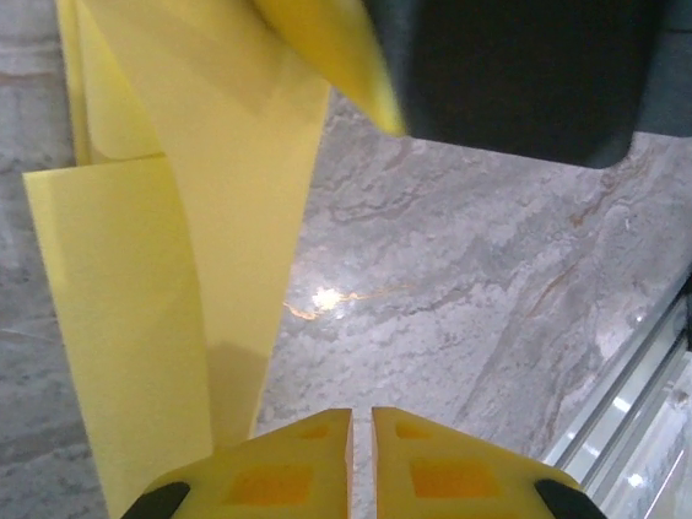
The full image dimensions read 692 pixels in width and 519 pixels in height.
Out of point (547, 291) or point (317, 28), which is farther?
point (547, 291)

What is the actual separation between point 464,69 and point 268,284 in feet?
0.186

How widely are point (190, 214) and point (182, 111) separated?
0.058 ft

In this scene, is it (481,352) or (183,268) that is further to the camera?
(481,352)

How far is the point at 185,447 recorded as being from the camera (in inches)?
3.62

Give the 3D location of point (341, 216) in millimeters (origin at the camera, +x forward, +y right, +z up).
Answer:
(109, -1, 10)

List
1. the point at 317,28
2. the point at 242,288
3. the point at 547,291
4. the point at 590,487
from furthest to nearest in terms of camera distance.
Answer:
the point at 590,487 → the point at 547,291 → the point at 242,288 → the point at 317,28

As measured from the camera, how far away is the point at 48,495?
80mm

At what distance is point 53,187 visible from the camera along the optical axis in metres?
0.073

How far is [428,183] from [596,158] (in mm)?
55

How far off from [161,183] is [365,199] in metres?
0.048

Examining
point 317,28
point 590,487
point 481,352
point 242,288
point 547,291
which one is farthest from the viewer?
point 590,487

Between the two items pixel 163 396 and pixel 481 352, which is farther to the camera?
pixel 481 352

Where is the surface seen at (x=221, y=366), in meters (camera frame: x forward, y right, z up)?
(0.095, -0.024, -0.021)

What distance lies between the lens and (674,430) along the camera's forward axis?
0.955 ft

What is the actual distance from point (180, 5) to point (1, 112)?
3.2 centimetres

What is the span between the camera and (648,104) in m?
0.071

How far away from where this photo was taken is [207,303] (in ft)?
0.297

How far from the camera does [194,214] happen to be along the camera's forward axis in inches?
3.39

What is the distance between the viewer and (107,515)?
87 mm

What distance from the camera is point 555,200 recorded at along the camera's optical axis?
6.57 inches

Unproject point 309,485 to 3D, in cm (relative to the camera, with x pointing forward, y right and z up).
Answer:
(6.6, -0.5, -3.1)

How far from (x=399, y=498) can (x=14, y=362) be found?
6.1cm
